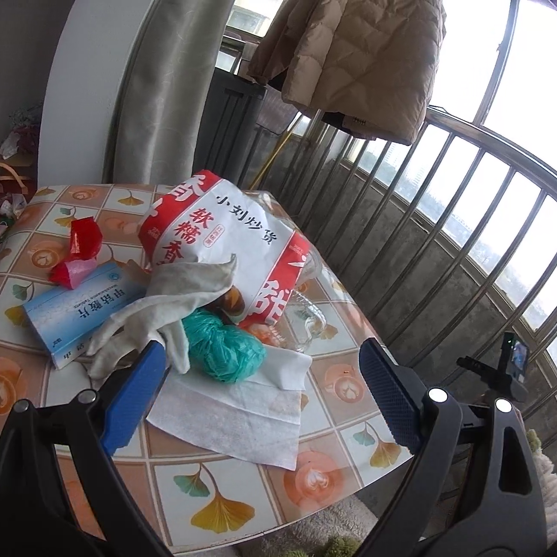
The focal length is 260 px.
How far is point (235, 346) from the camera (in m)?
0.241
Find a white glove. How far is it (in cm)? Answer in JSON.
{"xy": [179, 288], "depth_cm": 22.6}
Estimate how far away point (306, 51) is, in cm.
63.5
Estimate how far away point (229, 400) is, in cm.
23.8
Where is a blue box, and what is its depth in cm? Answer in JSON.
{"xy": [65, 318], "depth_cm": 19.6}
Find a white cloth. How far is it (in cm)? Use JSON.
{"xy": [251, 418], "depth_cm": 23.0}
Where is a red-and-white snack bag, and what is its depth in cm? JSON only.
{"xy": [205, 221], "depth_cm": 26.5}
